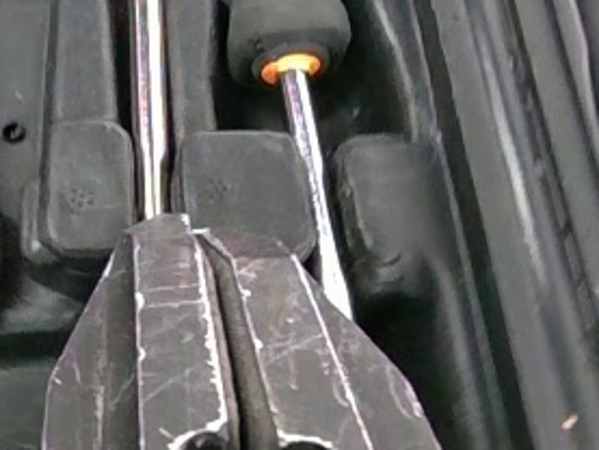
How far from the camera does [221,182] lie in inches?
4.53

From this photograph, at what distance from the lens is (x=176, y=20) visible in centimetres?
12.6

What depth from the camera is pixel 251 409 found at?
6.8 cm

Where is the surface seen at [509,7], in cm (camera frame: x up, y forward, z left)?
(3.1, 13.0, -2.9)

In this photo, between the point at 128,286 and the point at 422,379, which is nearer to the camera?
the point at 128,286

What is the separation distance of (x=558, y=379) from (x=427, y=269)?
21 mm

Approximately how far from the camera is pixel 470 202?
118 mm

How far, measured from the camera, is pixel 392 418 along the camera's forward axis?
0.229ft

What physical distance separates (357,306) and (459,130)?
2.7 cm

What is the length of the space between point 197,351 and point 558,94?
7.4 centimetres

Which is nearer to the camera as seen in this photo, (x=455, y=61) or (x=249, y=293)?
(x=249, y=293)

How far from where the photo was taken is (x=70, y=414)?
6.9cm

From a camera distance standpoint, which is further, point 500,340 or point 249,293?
point 500,340

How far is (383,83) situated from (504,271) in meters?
0.032

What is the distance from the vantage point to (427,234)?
0.390 feet

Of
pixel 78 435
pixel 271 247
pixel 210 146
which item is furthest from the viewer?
pixel 210 146

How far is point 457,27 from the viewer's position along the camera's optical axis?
0.411 feet

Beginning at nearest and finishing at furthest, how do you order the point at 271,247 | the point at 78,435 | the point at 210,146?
the point at 78,435 < the point at 271,247 < the point at 210,146

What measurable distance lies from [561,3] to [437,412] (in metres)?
0.060

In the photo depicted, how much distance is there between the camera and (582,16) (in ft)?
0.439

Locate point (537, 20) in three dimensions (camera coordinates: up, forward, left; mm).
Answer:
(29, 129, -33)

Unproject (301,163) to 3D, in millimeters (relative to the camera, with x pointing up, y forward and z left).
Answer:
(8, 119, 0)

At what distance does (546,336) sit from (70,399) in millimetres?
64
